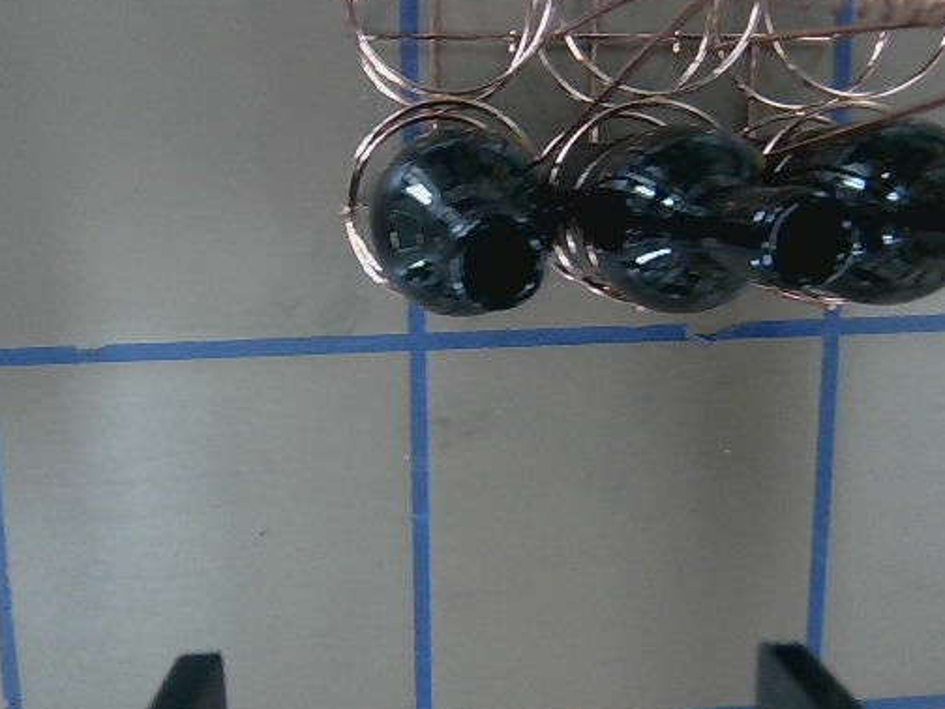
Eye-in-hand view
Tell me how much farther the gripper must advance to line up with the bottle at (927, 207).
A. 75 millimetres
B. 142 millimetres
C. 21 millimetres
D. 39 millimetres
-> B.
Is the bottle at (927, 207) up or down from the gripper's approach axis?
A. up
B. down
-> A.
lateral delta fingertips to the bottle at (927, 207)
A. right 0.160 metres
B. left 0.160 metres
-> A.
